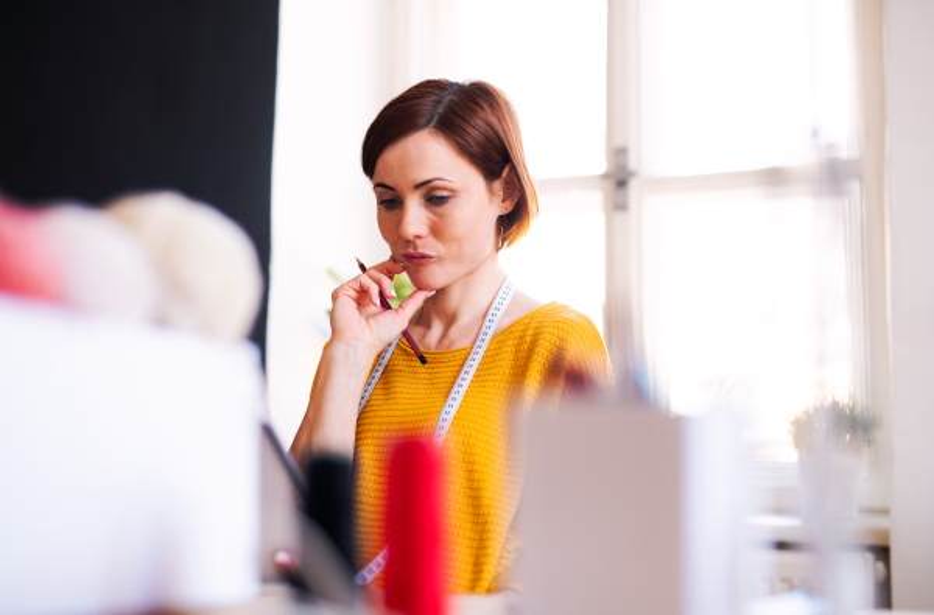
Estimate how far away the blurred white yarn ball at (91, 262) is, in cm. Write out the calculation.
Edges: (41, 211), (152, 320)
True span ~ 21.9 cm
Span in pixels = sqrt((152 - 41)**2 + (320 - 211)**2) = 156 px
Focal length ~ 730 px
Depth = focal length * true span / span in pixels = 730 * 21.9 / 156 = 102.5 cm
